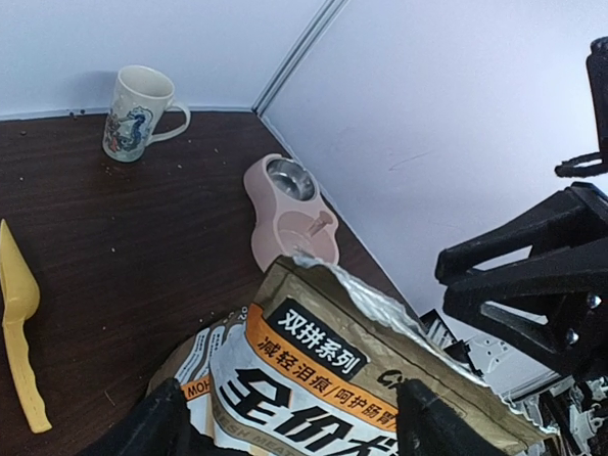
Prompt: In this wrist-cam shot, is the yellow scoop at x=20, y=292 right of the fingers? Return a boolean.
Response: false

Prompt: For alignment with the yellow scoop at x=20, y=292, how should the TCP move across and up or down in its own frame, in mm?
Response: 273 mm left and 89 mm down

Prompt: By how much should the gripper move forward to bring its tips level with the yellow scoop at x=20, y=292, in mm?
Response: about 148 mm

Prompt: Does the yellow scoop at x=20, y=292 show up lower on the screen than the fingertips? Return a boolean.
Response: false

